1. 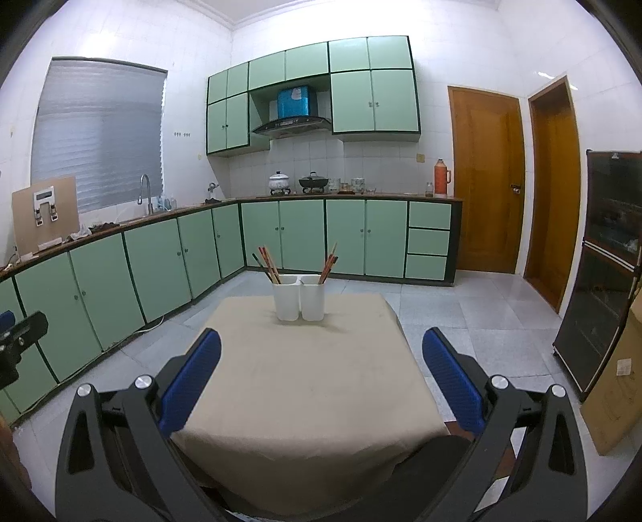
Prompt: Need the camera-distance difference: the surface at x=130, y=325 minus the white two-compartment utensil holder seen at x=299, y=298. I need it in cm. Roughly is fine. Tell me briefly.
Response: Approximately 58 cm.

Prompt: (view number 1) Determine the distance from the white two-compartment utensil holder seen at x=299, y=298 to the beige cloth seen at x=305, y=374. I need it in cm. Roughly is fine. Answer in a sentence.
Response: It's about 25 cm.

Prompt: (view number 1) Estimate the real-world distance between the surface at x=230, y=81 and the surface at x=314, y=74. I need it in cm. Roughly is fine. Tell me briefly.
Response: About 105 cm, straight-line.

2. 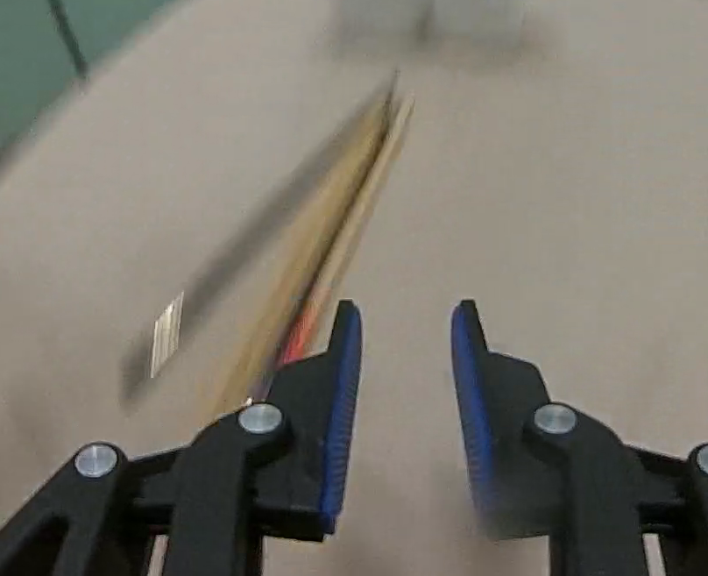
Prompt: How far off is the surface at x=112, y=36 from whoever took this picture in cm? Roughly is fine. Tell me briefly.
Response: Close to 140 cm.

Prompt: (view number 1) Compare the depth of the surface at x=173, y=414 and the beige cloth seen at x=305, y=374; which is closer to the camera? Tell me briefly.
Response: Going with the surface at x=173, y=414.

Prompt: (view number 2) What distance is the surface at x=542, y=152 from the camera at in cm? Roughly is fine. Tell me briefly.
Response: Maybe 27 cm.

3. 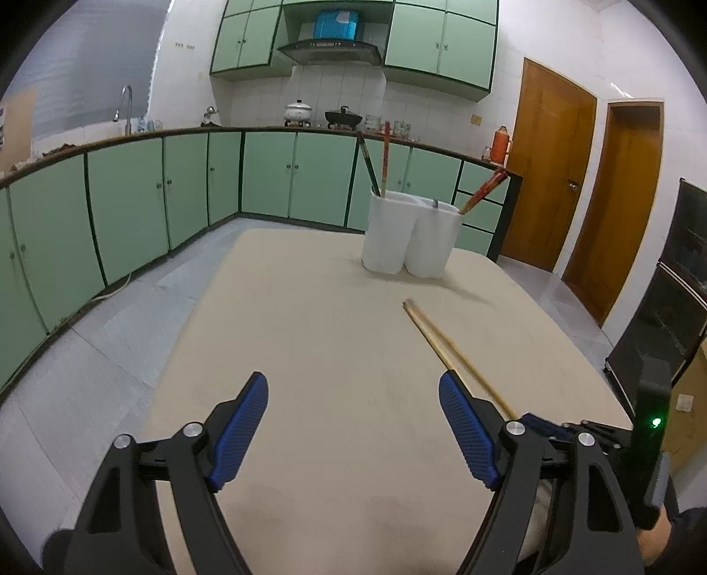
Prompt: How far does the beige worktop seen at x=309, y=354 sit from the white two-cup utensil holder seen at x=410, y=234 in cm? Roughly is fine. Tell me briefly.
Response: Looks like 25 cm.

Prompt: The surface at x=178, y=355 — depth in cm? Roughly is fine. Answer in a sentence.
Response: I'd say 23 cm.

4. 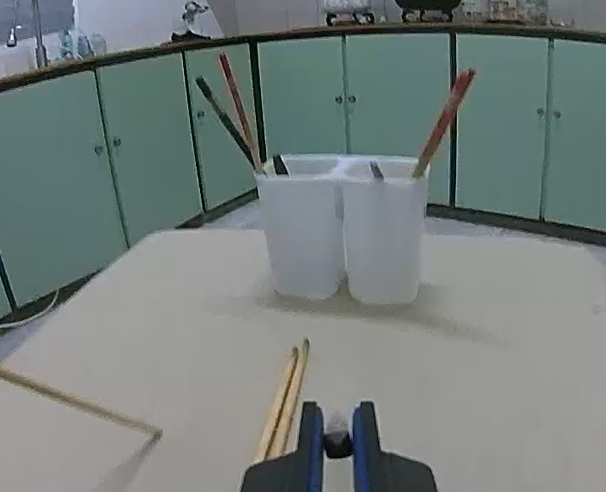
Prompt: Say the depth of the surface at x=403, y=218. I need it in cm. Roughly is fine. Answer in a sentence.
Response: That's 44 cm.

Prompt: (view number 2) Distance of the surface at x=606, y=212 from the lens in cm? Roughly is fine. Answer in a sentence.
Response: It's 24 cm away.

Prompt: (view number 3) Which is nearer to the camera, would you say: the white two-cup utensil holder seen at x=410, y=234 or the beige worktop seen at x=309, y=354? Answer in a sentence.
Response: That would be the beige worktop.

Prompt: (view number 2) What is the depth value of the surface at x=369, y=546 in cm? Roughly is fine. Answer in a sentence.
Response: The camera is 17 cm from the surface at x=369, y=546.

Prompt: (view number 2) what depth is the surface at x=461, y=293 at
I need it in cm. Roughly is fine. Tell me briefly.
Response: About 23 cm.

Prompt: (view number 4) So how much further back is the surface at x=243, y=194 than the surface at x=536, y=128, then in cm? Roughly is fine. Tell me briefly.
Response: Estimated 70 cm.

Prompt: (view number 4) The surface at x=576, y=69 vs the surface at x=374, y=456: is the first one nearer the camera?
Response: no

